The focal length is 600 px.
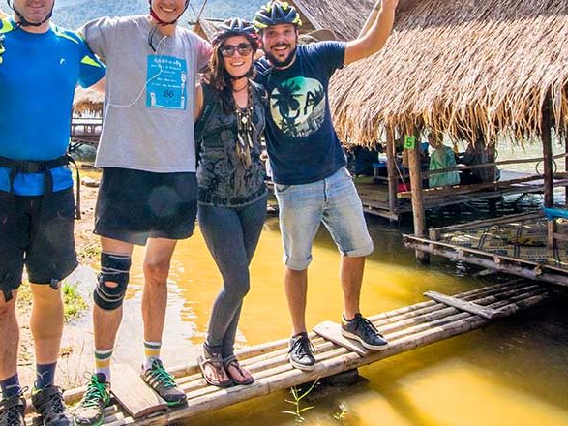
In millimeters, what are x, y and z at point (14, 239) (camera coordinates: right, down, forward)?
(-1256, 129, 2675)

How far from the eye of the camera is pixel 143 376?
3.53 m

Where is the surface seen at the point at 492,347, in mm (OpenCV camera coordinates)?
(1674, 1092, 5397)

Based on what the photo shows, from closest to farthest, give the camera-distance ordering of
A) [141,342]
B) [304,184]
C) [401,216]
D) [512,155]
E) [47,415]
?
[47,415] → [304,184] → [141,342] → [401,216] → [512,155]

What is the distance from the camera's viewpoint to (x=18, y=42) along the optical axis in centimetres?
263

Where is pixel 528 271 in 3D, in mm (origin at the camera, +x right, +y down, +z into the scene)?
(2370, 561, 6479)

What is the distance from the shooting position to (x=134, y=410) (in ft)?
10.6

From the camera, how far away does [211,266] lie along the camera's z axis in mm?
7661

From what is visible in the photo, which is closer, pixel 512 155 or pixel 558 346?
pixel 558 346

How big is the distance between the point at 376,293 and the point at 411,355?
6.01ft

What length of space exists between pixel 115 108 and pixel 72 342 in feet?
8.33

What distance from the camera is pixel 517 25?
6.72 m

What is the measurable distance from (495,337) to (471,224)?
3.17 metres

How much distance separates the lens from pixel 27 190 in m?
2.64

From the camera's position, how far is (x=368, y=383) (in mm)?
4539

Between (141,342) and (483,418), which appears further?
(141,342)

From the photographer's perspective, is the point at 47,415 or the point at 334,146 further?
the point at 334,146

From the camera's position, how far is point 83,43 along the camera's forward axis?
293 centimetres

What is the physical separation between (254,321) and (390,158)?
15.5 ft

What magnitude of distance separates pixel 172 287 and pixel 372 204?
16.4 ft

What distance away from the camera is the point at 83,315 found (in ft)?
18.0

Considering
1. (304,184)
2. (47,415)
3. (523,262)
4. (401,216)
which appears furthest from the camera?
(401,216)

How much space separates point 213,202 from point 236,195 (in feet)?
0.45
